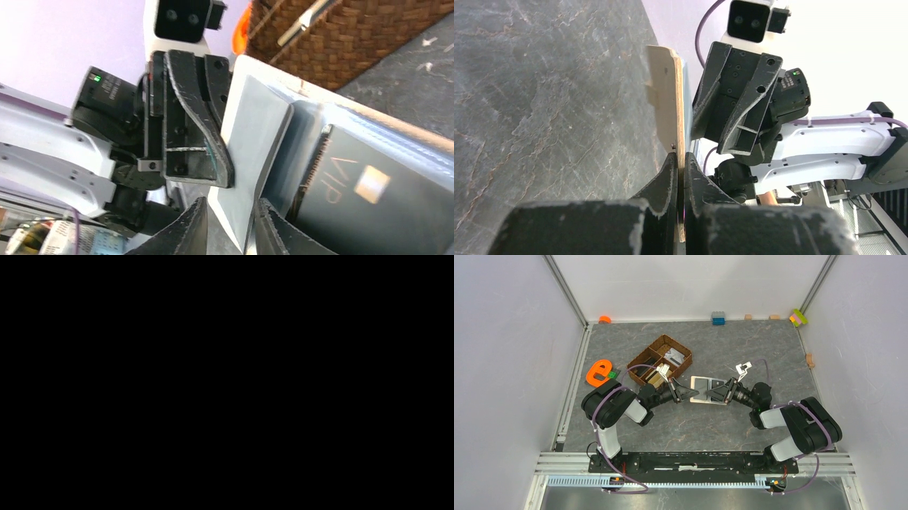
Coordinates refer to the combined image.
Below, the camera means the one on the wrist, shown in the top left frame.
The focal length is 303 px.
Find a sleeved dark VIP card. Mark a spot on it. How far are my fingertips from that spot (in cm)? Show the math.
Where the fingertips would meet: pixel (230, 202), depth ≈ 15.0 cm
Sleeved dark VIP card: pixel (372, 202), depth ≈ 10.0 cm
Ahead = object depth - fingertip depth = 10.0 - 15.0 = -5.0 cm
Right of the fingertips ≈ 4.8 cm
Down from the fingertips ≈ -0.5 cm
Distance = √(ahead² + right² + down²) = √((-5.0)² + 4.8² + (-0.5)²) = 6.9 cm
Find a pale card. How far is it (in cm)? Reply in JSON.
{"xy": [250, 146], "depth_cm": 15.8}
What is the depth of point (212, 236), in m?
0.442
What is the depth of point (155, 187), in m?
0.376
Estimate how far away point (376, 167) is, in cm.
9.9
